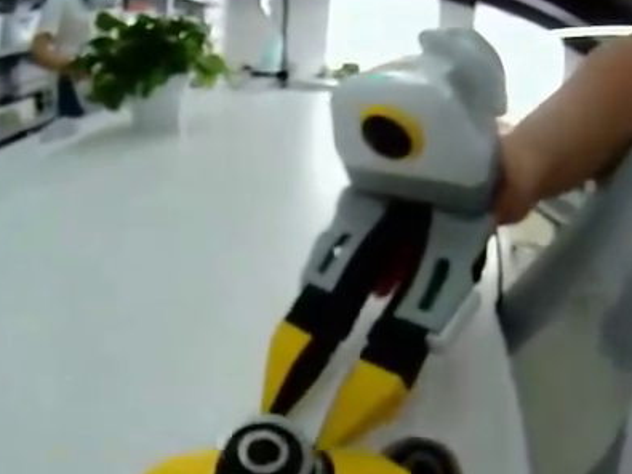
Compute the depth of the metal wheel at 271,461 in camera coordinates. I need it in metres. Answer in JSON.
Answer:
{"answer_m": 0.110}
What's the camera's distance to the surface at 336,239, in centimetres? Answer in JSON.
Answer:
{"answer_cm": 17.7}
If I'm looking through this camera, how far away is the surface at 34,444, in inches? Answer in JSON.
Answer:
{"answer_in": 4.0}
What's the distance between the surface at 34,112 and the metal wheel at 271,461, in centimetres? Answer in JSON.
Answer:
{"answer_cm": 269.8}
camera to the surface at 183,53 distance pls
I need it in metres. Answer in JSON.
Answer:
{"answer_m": 0.603}
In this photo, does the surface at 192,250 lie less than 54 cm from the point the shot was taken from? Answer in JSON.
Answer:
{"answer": true}
